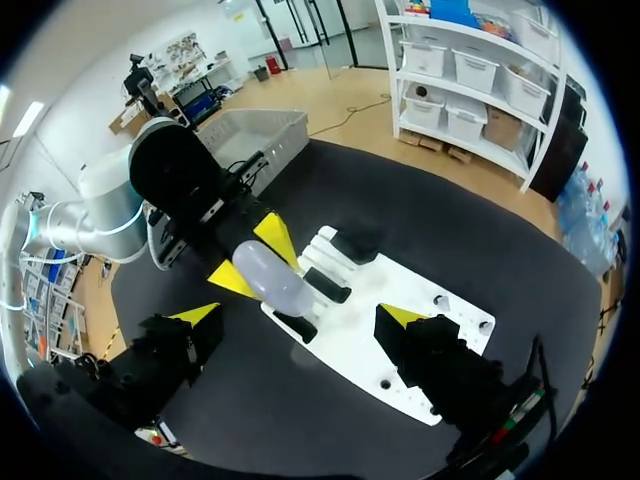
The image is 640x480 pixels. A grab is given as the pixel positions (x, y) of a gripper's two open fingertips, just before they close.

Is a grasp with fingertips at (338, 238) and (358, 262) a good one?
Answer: No

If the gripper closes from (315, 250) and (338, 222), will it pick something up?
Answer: No

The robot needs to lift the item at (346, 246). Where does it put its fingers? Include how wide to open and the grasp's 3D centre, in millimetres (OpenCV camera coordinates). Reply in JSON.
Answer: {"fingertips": [[344, 267], [363, 240]], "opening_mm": 46, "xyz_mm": [64, 28, 278]}

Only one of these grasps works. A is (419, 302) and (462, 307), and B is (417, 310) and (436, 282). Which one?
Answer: A

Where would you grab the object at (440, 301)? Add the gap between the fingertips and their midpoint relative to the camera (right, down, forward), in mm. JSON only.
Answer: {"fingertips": [[429, 314], [450, 297]], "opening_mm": 36, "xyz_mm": [163, 88, 209]}

